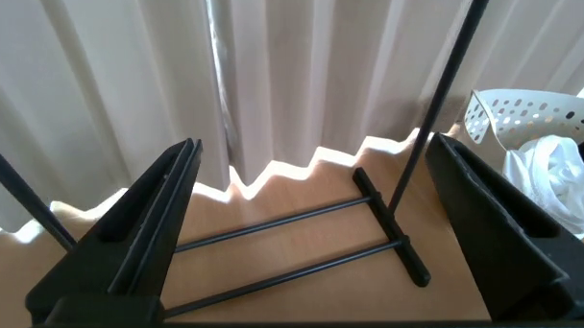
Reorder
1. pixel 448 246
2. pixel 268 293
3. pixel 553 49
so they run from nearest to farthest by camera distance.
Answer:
pixel 268 293
pixel 448 246
pixel 553 49

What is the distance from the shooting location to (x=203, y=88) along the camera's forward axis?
2.387ft

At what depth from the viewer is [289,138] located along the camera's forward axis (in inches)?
38.13

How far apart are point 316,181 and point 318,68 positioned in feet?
1.299

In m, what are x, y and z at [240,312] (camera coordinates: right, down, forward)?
(-0.126, 0.363, 0.769)

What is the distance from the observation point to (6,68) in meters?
0.593

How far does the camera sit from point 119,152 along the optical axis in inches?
30.51

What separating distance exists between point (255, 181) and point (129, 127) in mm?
428

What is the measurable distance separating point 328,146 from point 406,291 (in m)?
0.517

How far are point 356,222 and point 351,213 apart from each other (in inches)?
1.47

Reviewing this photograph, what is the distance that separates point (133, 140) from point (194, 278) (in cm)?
38.7

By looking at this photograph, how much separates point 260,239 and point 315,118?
391 mm

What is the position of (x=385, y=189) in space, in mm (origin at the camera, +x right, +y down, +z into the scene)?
(312, 84, 1050)

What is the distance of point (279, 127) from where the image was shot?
943 mm

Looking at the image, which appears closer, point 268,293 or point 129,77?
point 129,77

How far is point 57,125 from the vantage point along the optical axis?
0.710 m

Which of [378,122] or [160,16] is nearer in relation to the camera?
[160,16]

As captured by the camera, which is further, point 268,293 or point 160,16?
point 268,293

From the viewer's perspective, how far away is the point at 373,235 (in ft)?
3.035

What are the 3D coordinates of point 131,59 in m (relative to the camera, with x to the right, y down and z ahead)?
(-0.339, -0.220, 0.654)

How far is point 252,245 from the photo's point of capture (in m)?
0.893

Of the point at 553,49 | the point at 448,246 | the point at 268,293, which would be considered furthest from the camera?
the point at 553,49

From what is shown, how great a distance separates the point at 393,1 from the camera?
2.348 feet
